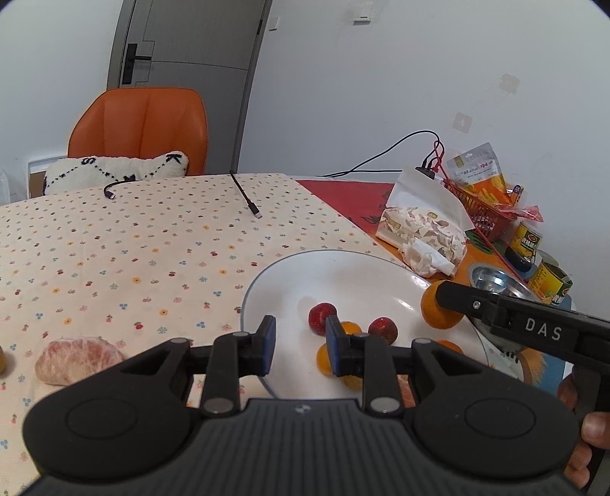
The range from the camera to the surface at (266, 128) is 59 in.
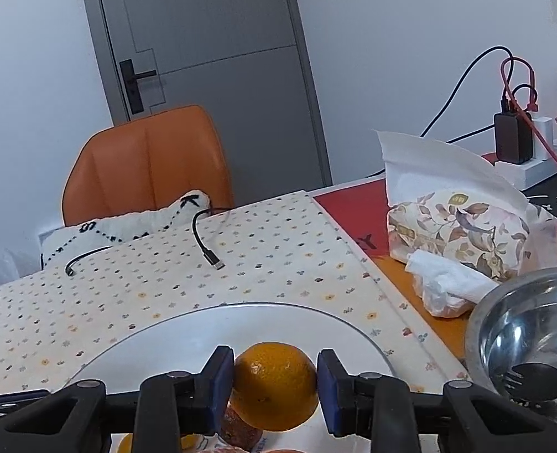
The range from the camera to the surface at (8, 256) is 58 in.
